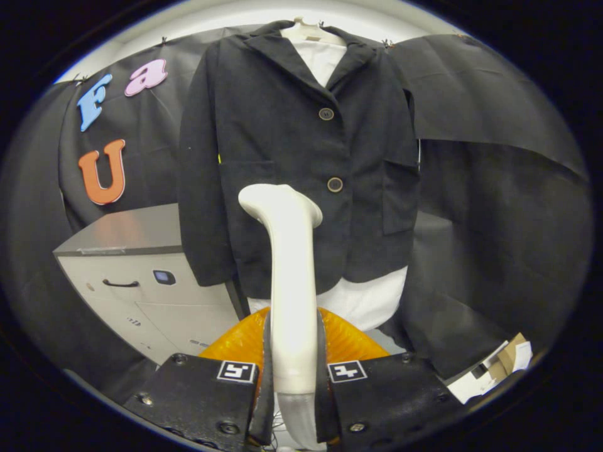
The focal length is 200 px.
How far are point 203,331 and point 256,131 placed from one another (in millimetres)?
520

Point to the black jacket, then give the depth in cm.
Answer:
(298, 157), 27.3 cm

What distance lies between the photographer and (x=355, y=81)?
254mm

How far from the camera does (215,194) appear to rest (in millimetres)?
266

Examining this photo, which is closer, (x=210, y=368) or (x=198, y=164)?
(x=210, y=368)

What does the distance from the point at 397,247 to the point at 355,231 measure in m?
0.10

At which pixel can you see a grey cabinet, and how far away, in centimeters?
(140, 283), 29.5 centimeters

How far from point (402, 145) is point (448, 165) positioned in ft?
1.92

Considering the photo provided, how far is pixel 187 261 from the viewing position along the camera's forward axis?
293 millimetres

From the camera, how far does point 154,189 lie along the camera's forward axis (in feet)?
2.04

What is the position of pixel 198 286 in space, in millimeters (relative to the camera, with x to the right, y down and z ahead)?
(-196, 133, 336)

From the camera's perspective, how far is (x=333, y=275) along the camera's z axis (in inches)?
12.88

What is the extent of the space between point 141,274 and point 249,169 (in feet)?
1.02

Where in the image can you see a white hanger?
(311, 30)

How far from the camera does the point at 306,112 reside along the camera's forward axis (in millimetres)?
256

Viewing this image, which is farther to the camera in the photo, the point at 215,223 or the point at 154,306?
the point at 154,306

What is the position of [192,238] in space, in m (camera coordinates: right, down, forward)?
(-0.165, 0.022, 0.276)

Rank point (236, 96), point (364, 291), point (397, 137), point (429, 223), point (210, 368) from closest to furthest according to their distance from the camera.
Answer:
point (210, 368), point (236, 96), point (397, 137), point (364, 291), point (429, 223)

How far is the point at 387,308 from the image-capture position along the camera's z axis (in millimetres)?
401

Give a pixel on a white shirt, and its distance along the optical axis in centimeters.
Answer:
(366, 301), 37.7 centimeters

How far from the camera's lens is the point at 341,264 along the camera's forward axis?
32.8 centimetres
